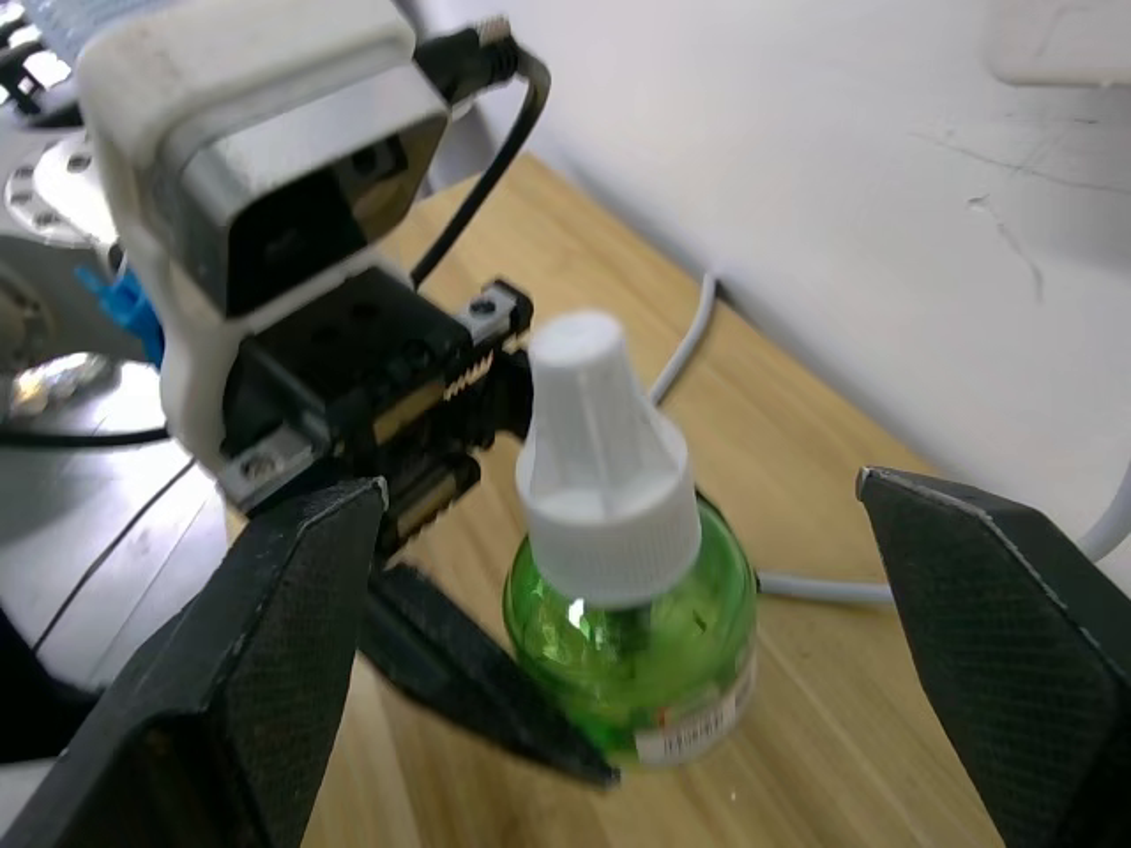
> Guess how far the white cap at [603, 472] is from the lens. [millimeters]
The camera is 107 millimeters from the white cap at [603, 472].
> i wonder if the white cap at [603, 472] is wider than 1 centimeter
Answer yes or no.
yes
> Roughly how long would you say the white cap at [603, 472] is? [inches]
2.0 inches.
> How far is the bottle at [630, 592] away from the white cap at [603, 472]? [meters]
Roughly 0.024 meters in a straight line.
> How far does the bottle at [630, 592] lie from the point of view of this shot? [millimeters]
117 millimeters from the camera.
